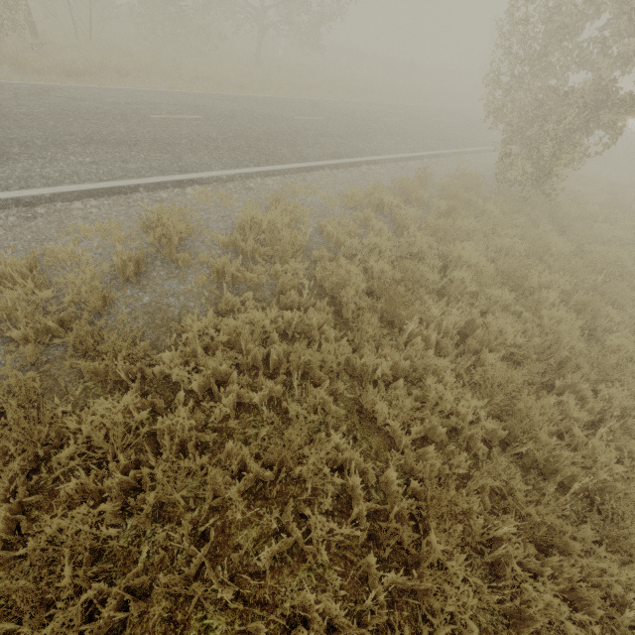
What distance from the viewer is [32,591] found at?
2.08m

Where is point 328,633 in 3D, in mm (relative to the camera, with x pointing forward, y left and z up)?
(2410, -87, -2399)

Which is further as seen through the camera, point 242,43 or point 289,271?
point 242,43

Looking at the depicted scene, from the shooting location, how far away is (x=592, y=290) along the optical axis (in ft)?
22.6

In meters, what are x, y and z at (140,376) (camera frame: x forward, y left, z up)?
(3.29, 1.84, -0.61)

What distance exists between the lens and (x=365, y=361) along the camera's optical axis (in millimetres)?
4094

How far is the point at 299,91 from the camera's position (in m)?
17.1

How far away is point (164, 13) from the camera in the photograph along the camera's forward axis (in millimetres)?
17297

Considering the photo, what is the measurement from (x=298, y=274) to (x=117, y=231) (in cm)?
286

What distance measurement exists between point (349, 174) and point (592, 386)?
755 centimetres

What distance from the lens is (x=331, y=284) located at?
5.02 meters

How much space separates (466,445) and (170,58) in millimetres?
22075

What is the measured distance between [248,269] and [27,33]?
2015cm

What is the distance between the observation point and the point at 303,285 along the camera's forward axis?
529cm

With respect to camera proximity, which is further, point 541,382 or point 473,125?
point 473,125

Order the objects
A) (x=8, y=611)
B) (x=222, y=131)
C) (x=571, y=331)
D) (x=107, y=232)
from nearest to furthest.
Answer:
(x=8, y=611) → (x=571, y=331) → (x=107, y=232) → (x=222, y=131)

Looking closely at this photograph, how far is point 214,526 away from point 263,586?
2.01 ft

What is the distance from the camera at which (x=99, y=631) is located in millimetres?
2123

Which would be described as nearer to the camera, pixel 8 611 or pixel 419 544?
pixel 8 611

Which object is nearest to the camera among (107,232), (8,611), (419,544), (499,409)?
(8,611)

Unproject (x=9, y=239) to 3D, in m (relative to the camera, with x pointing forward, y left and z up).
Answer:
(4.61, 4.47, 1.13)

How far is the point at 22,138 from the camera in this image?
6410mm

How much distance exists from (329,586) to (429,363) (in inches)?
102
